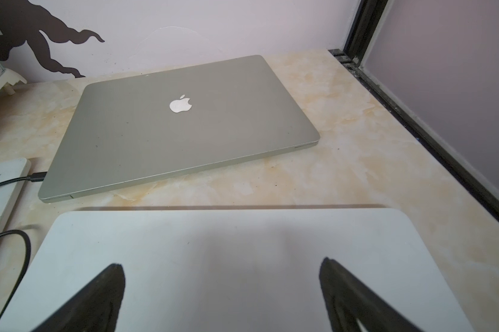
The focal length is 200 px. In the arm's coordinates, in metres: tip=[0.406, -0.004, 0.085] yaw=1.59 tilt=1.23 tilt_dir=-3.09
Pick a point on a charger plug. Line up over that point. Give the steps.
Charger plug: pixel (37, 176)
Where the gripper would land: (229, 304)
Offset right in the picture ≈ -0.214 m
Offset up in the picture ≈ 0.113 m
Picture right, in the arm's axes = (cos(yaw), sin(yaw)) = (cos(1.59), sin(1.59)) = (-0.019, 1.000)
Picture up, in the arm's axes = (-sin(yaw), cos(yaw)) = (-1.000, -0.019)
Move = offset right · picture right + offset up · picture up = -0.214 · (-0.019, 1.000) + 0.113 · (-1.000, -0.019) = (-0.109, -0.216) m
Goal = tip + move = (0.406, -0.004) + (-0.109, -0.216) = (0.297, -0.220) m
Distance to move = √((-0.109)² + (-0.216)²) = 0.242 m
Lined up already (within 0.02 m)? 0.242 ≥ 0.02, so no
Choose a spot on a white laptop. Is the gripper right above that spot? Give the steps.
White laptop: pixel (186, 130)
Where the gripper would land: (229, 304)
Offset right in the picture ≈ -0.051 m
Offset up in the picture ≈ 0.169 m
Picture right, in the arm's axes = (cos(yaw), sin(yaw)) = (cos(1.59), sin(1.59)) = (-0.019, 1.000)
Picture up, in the arm's axes = (-sin(yaw), cos(yaw)) = (-1.000, -0.019)
Move = offset right · picture right + offset up · picture up = -0.051 · (-0.019, 1.000) + 0.169 · (-1.000, -0.019) = (-0.168, -0.054) m
Goal = tip + move = (0.406, -0.004) + (-0.168, -0.054) = (0.238, -0.058) m
Distance to move = √((-0.168)² + (-0.054)²) = 0.176 m
Lined up (within 0.02 m)? 0.176 ≥ 0.02, so no
